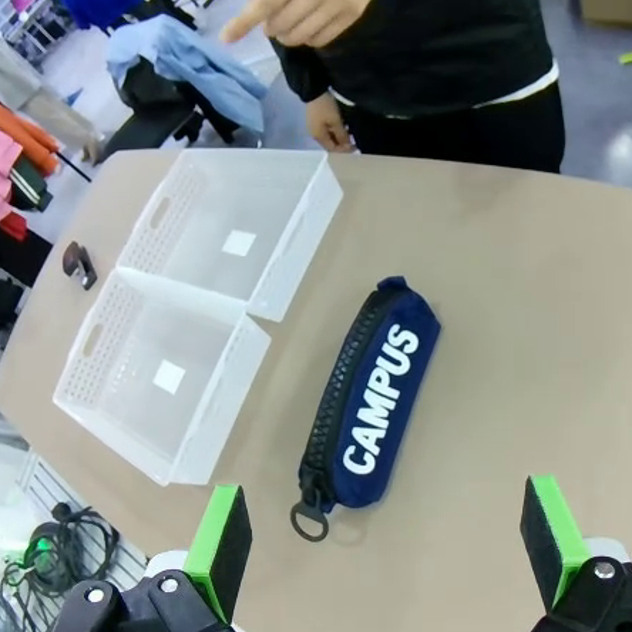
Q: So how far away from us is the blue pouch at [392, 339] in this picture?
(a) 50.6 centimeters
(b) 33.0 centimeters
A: (a)
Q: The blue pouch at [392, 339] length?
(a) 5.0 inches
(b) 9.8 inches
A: (b)
